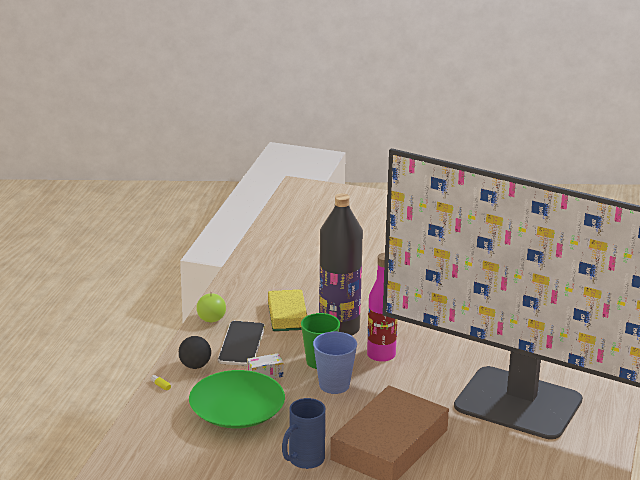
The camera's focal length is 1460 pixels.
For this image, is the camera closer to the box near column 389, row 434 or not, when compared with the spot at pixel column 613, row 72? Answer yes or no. Yes.
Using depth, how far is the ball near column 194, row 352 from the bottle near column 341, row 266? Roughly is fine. 1 foot.
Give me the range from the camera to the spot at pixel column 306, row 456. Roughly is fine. 9 feet.
